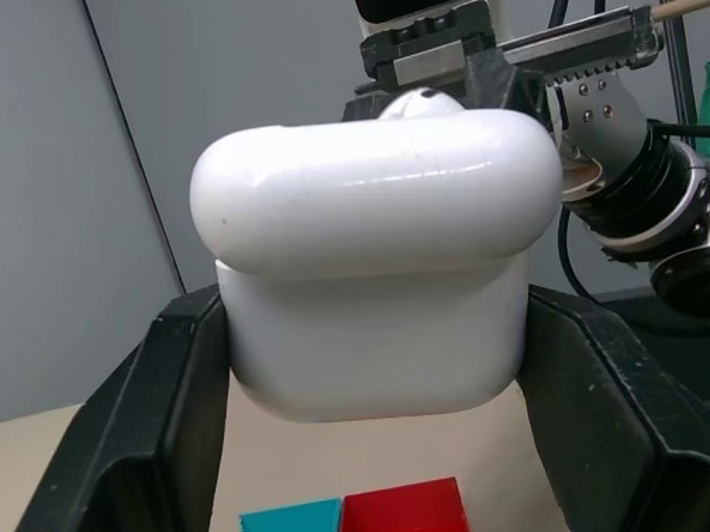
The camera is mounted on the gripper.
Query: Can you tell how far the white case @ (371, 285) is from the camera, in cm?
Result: 8.5 cm
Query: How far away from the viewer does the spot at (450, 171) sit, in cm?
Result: 7.1 cm
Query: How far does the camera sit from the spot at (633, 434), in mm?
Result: 64 mm
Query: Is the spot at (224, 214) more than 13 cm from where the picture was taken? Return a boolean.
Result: false
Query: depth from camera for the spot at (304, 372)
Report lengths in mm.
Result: 90 mm
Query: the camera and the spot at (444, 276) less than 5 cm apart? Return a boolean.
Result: false
